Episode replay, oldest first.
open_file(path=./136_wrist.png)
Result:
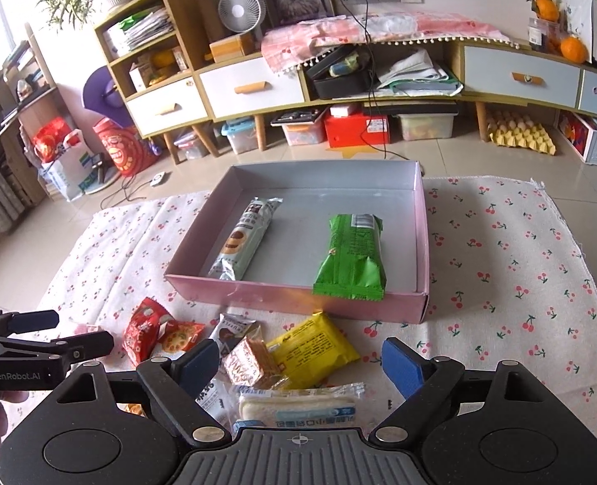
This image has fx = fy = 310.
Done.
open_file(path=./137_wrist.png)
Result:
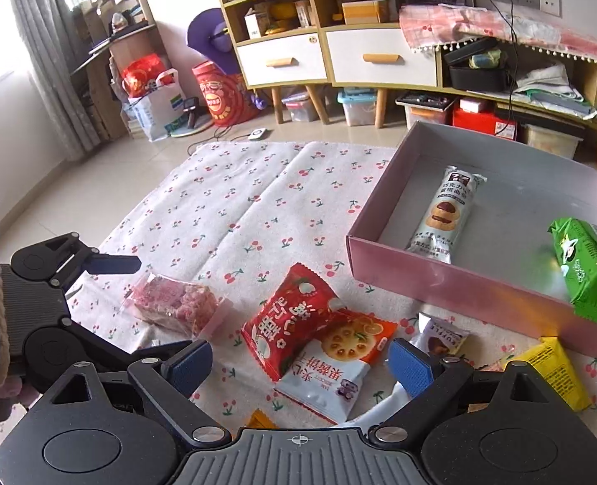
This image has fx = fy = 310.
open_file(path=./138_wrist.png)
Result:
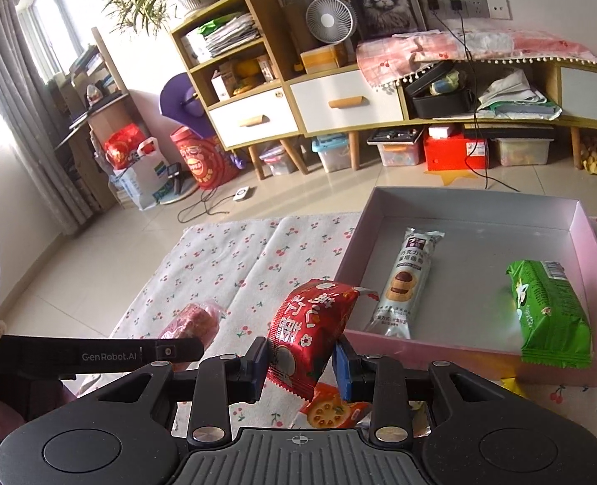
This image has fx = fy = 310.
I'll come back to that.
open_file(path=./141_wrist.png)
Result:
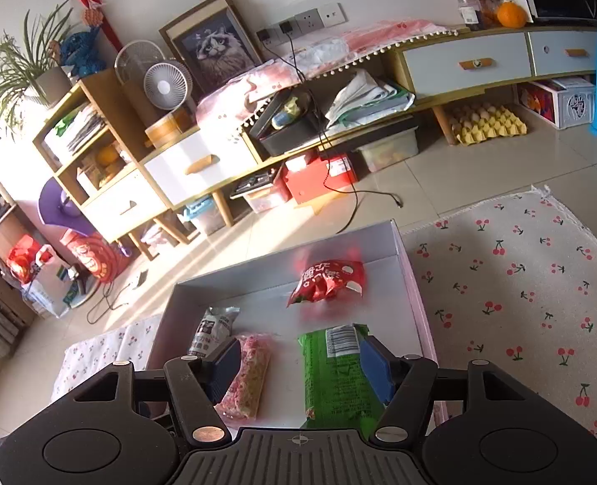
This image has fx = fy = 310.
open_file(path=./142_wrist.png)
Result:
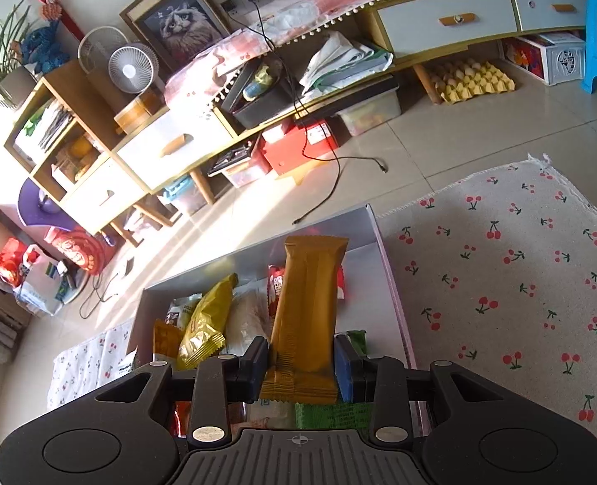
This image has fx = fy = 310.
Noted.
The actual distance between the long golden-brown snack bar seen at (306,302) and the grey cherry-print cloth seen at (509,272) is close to sixteen centimetres.
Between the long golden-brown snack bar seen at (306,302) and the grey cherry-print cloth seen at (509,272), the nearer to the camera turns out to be the long golden-brown snack bar.
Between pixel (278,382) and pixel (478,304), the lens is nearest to pixel (278,382).
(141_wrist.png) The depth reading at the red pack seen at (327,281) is twenty-seven centimetres.
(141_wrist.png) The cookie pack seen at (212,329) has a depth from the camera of twenty-eight centimetres.
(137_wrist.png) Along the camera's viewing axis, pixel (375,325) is nineteen centimetres out.
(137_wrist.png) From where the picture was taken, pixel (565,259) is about seventeen centimetres away.
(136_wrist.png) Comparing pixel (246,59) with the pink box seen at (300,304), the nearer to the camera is the pink box seen at (300,304).
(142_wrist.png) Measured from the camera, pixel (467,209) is twenty-four centimetres away.
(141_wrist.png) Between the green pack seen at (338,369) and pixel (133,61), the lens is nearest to the green pack seen at (338,369).
